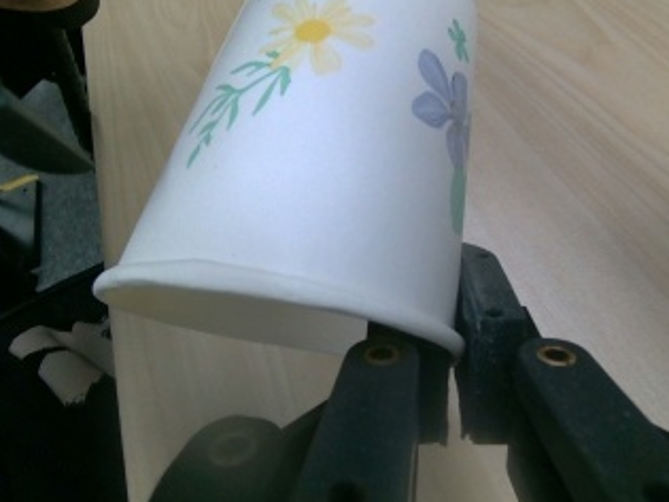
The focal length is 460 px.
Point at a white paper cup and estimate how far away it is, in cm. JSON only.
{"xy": [296, 241], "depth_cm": 7.0}
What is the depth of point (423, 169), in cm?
8.4
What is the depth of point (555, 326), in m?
0.16
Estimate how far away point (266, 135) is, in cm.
7.6
